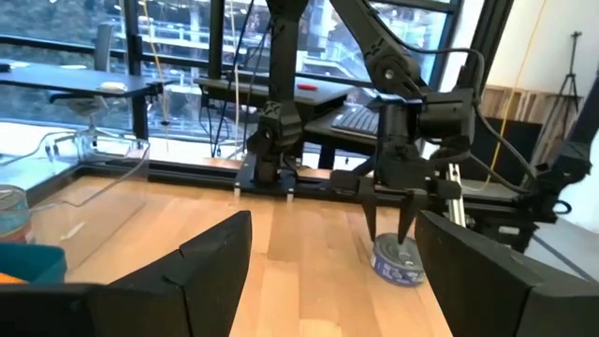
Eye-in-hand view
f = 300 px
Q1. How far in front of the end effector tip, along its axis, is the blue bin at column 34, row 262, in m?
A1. 0.167 meters

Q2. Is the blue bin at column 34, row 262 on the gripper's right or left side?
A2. left

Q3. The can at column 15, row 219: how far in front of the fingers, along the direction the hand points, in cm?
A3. 20.9 centimeters

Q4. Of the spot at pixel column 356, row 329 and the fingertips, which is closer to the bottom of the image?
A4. the spot at pixel column 356, row 329

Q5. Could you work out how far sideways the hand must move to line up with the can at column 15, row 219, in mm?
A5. left 343 millimeters

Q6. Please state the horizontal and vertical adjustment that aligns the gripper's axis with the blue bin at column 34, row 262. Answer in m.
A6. left 0.294 meters, down 0.143 meters

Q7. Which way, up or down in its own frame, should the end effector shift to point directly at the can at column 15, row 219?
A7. down

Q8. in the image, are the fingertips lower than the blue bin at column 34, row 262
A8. no

